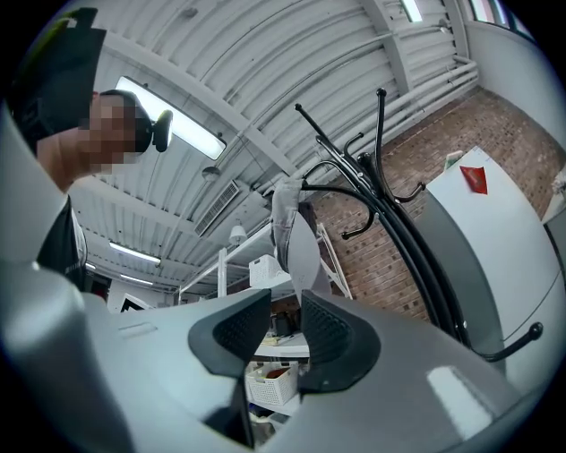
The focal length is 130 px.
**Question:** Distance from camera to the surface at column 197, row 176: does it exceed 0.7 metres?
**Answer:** Yep

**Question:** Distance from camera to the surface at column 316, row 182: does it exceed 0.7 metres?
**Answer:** Yep

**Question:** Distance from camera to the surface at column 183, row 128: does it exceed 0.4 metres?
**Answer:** Yep

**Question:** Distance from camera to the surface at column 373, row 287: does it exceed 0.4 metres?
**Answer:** Yep

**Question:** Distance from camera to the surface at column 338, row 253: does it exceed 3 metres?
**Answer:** Nope

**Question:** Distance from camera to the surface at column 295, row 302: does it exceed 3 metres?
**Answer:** Nope

